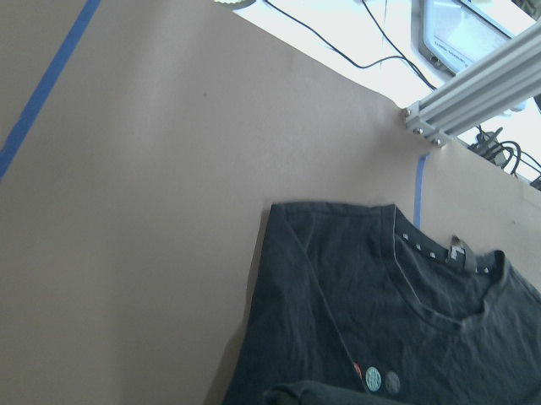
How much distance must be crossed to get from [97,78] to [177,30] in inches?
3.95

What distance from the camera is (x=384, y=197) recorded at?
1.476 ft

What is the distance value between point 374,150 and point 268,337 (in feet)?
0.842

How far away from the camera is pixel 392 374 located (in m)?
0.378

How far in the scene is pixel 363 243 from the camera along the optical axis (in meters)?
0.411

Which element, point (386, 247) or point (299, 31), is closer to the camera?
point (386, 247)

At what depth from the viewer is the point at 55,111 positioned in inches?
12.23

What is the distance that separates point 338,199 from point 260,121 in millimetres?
115

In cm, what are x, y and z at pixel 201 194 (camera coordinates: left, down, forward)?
(6.1, -0.9, 34.7)

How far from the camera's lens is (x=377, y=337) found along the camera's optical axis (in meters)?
0.385

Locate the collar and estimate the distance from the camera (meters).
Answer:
[456, 279], 0.462 meters

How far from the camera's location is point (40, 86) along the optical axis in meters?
0.311

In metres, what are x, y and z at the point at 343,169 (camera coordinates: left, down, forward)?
(-0.080, -0.039, 0.434)

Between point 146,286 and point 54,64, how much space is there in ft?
0.647

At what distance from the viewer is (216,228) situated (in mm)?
344

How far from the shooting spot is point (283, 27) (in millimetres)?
615

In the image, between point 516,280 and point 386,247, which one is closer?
point 386,247

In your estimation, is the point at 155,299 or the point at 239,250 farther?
the point at 239,250
